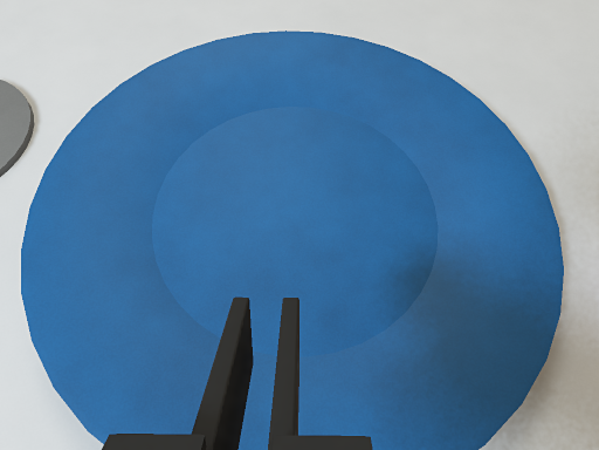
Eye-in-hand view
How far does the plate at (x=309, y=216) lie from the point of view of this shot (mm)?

It's 205 millimetres away.

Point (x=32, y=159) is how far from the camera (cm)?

About 22.2 centimetres.

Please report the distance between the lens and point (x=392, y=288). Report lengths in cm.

It's about 18.7 centimetres away.

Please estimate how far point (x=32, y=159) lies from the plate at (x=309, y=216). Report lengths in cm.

It's about 15.8 centimetres.

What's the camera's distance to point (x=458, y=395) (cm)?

About 15.7 centimetres.

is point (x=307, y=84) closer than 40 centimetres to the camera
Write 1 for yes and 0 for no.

1

